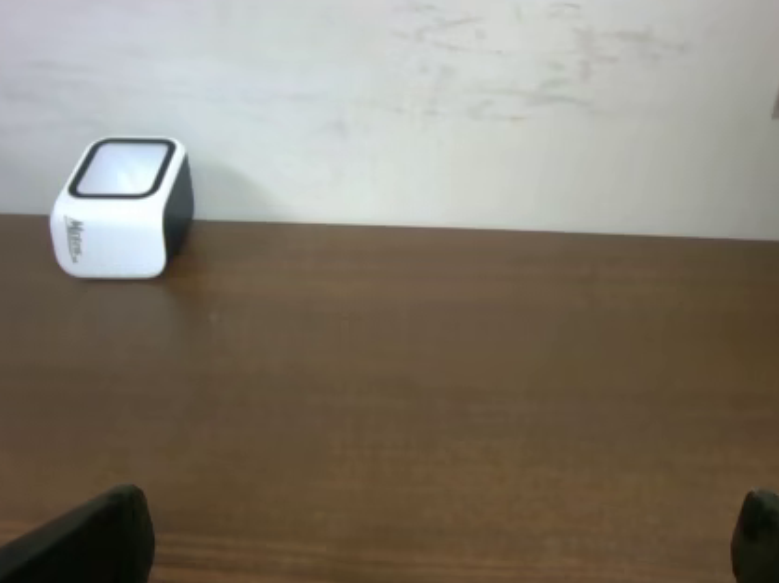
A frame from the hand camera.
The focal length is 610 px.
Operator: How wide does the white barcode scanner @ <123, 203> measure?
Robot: Somewhere near 4.6 inches.
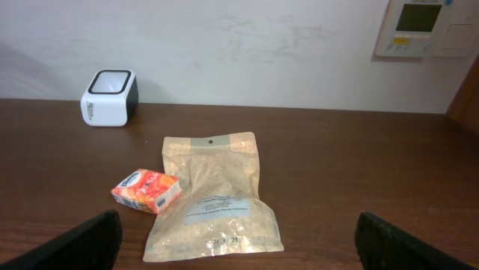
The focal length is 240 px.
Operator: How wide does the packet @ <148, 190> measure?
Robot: Somewhere near 2.0 inches.
